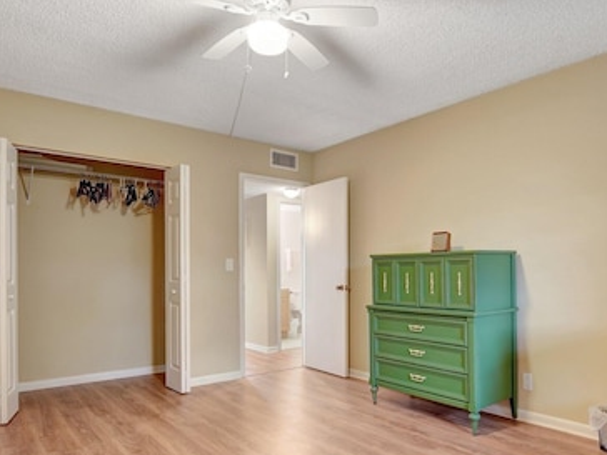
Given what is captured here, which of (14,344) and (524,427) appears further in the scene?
(14,344)

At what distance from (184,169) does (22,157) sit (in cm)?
155

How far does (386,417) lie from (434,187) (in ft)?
6.51

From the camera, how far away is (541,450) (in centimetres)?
262

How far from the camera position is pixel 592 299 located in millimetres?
2841

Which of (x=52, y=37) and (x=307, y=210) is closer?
(x=52, y=37)

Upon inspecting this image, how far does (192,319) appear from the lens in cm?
479

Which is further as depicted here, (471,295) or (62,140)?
(62,140)

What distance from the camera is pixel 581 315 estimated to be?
289 centimetres

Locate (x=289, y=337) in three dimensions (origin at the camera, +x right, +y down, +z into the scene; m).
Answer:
(-0.19, 1.81, 7.69)

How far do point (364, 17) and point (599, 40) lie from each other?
159 centimetres

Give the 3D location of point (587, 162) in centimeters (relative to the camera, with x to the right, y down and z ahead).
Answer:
(189, -43, 296)

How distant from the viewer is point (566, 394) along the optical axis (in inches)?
115

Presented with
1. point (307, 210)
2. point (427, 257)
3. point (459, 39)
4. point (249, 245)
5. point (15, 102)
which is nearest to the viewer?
point (459, 39)

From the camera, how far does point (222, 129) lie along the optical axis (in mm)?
4953

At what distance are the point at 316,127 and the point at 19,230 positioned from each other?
9.73 feet

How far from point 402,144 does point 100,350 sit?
12.2ft

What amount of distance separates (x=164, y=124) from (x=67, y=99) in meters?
0.79

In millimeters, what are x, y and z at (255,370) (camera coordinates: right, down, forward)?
(-503, 1620, 5313)

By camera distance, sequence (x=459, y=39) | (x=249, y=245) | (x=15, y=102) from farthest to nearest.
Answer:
1. (x=249, y=245)
2. (x=15, y=102)
3. (x=459, y=39)

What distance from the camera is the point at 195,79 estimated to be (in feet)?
12.4

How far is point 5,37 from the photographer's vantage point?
10.8 feet

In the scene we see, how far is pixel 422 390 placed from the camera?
339cm
